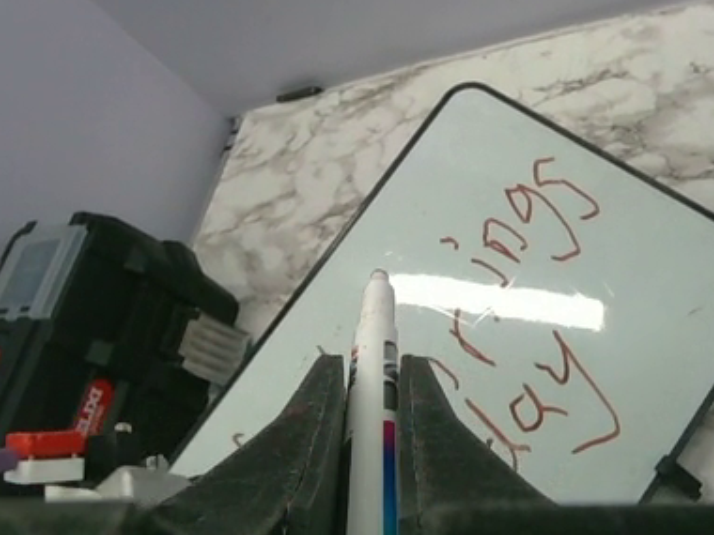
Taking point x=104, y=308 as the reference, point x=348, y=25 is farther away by 15.7 cm.
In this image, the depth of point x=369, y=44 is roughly 92.6 cm.
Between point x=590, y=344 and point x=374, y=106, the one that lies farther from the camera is point x=374, y=106.
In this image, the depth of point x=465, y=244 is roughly 56.7 cm.
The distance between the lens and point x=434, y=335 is 55.2 cm.
